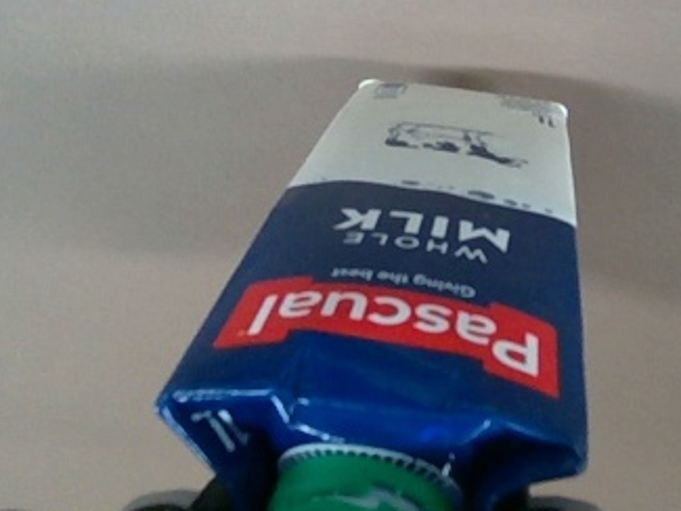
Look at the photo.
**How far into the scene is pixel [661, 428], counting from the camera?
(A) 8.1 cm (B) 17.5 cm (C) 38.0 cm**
(C)

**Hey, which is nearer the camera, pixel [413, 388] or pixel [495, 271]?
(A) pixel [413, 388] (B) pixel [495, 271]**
(A)

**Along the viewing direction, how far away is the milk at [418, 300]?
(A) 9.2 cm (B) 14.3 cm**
(B)

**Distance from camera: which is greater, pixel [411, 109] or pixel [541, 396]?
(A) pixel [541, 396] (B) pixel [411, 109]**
(B)

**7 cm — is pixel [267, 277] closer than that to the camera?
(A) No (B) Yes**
(A)

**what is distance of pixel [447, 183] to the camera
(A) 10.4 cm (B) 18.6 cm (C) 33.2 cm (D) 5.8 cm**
(B)

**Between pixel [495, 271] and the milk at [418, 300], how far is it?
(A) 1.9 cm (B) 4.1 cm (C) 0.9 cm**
(A)

